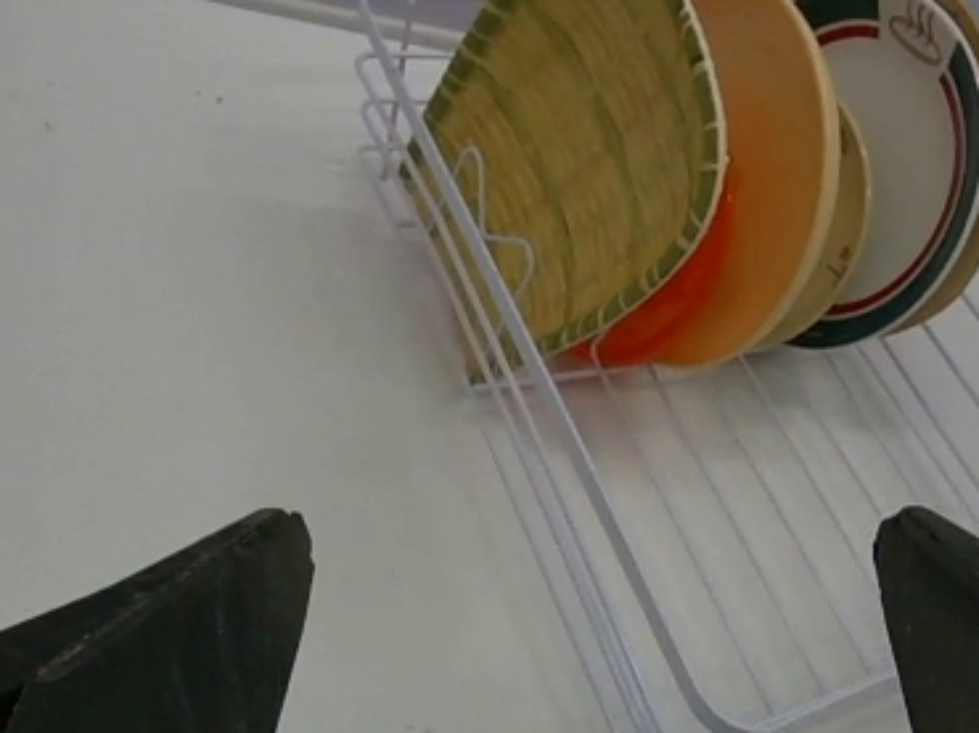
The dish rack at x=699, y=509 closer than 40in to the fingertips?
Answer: yes
